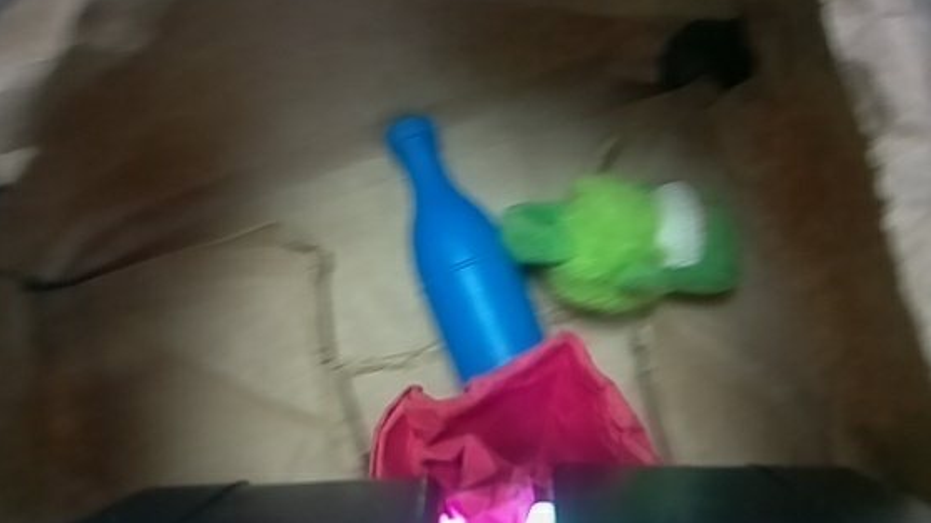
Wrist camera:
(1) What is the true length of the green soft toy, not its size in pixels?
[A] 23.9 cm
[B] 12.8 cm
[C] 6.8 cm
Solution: [C] 6.8 cm
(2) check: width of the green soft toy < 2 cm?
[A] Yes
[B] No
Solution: [B] No
